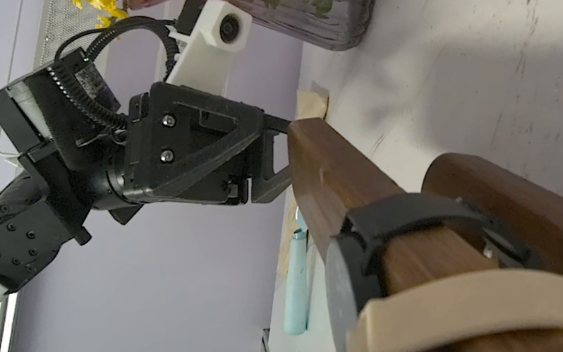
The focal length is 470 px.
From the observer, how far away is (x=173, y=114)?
0.307 m

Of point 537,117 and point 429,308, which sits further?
point 537,117

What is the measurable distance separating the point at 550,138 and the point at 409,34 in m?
0.181

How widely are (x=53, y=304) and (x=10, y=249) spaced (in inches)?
19.68

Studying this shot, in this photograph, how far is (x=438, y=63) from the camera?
11.16 inches

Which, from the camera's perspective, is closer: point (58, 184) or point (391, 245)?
point (391, 245)

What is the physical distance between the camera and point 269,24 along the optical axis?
1.485 ft

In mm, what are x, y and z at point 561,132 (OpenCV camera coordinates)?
(111, -15, 171)

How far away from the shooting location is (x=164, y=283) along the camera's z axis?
0.871m

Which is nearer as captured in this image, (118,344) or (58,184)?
(58,184)

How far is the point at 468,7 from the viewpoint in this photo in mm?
249

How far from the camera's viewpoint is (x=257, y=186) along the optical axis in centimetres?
36.8

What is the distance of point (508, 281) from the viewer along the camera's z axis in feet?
0.281

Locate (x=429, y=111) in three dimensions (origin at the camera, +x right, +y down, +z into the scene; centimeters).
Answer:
(9.5, -3.9, 29.1)

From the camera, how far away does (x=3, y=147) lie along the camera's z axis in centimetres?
80.1

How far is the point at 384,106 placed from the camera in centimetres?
38.1

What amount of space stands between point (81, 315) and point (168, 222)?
187 mm

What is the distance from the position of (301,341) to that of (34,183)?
336 millimetres

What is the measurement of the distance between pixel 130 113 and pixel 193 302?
59.8cm

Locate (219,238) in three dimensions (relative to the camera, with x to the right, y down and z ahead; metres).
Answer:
(-0.098, 0.096, 0.872)

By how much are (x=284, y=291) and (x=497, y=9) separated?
57.2 cm

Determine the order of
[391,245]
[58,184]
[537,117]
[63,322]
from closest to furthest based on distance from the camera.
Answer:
1. [391,245]
2. [537,117]
3. [58,184]
4. [63,322]

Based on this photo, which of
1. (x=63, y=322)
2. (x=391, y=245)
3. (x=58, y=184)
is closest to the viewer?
(x=391, y=245)
